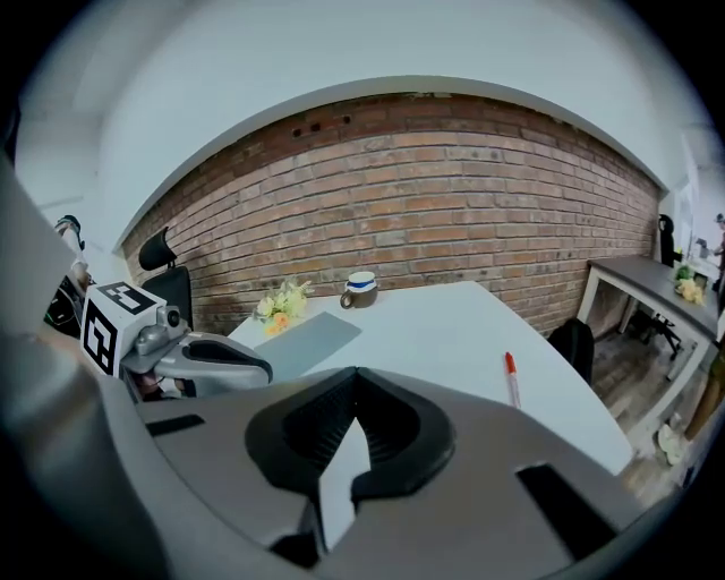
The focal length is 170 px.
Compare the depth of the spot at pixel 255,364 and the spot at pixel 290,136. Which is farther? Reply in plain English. The spot at pixel 290,136, I'd say.
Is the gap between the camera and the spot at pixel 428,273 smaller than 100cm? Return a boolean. True
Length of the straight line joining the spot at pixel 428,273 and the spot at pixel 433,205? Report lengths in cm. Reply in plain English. Just about 26.1cm.
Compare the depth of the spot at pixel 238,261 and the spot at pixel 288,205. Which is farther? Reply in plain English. The spot at pixel 238,261 is further.
